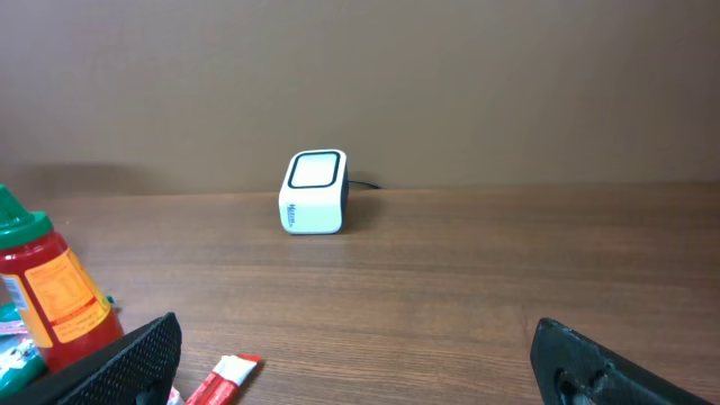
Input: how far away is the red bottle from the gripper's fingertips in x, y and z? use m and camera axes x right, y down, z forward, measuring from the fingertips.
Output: (-0.240, 0.060, 0.207)
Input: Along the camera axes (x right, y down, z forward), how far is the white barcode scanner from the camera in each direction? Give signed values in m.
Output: (-0.060, -0.013, 0.510)
